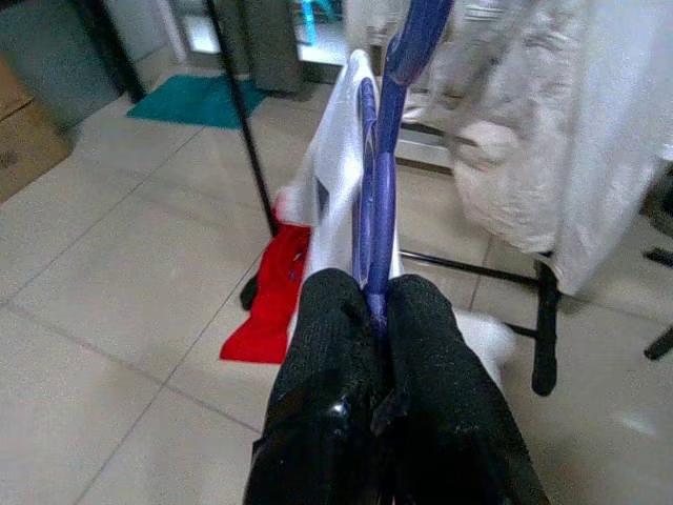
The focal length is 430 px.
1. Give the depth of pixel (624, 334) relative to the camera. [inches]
32.6 inches
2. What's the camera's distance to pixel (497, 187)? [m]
0.595 metres
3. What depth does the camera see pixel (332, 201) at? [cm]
14.6 centimetres
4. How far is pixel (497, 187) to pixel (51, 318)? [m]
1.031 metres
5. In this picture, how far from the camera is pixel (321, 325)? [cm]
7.2 centimetres
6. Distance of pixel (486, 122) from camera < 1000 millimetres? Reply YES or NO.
YES
